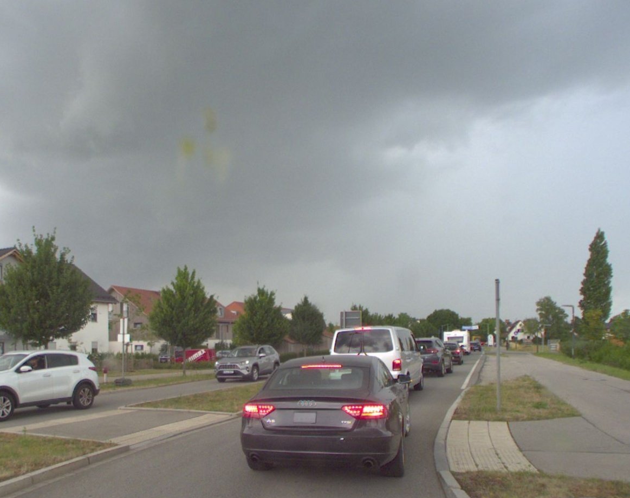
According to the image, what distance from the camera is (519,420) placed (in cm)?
1023

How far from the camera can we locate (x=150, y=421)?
10.1 meters

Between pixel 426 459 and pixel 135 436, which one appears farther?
pixel 135 436

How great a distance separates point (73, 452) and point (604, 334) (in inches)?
2539

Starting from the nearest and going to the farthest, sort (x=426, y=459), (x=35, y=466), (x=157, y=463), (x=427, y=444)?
(x=35, y=466) → (x=157, y=463) → (x=426, y=459) → (x=427, y=444)

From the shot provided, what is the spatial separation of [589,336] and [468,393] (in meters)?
53.3

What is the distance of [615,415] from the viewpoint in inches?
425

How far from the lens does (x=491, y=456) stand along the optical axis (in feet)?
23.2

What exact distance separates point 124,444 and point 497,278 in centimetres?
803

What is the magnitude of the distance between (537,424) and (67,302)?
1803 cm

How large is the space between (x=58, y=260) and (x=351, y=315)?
4710 centimetres

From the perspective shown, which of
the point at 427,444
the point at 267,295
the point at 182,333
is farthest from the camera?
the point at 267,295

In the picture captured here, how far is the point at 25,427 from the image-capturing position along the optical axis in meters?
9.26

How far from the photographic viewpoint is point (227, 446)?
25.2 ft

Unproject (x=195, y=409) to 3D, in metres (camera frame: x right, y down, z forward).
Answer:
(-2.90, 3.73, 11.92)

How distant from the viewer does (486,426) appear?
9491mm

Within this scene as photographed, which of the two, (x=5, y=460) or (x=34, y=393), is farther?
(x=34, y=393)

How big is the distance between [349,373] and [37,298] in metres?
19.2

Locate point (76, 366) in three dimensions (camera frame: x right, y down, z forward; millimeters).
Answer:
(-6440, 3000, 12912)

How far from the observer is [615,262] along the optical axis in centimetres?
7784

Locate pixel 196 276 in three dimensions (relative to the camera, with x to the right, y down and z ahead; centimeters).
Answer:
(-778, 157, 3318)

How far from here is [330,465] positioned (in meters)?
5.28

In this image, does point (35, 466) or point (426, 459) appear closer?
point (35, 466)
